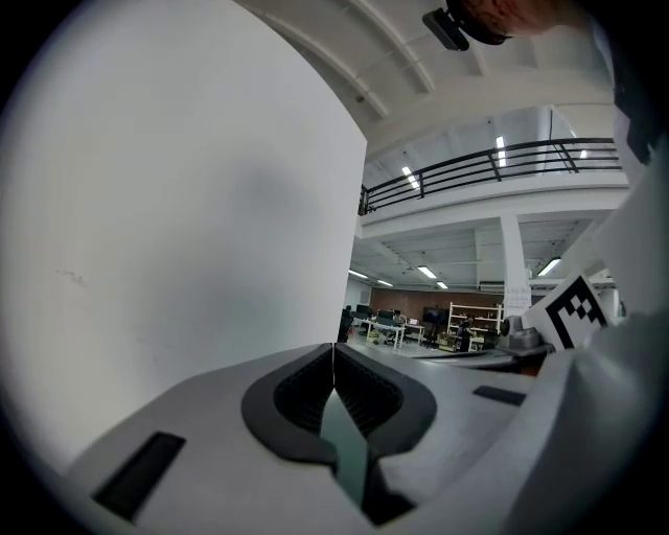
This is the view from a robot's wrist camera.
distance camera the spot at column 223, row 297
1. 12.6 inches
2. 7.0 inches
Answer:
1.
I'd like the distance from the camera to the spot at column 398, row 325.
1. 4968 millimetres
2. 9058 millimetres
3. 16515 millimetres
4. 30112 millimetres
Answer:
1.
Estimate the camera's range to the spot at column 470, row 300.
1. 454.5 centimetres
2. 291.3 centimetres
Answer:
1.
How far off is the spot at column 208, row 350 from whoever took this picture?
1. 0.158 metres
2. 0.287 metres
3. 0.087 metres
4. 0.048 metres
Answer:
2.
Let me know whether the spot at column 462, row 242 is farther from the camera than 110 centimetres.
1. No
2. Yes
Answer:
2.
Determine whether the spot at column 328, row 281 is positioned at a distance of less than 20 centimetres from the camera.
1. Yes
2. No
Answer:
2.
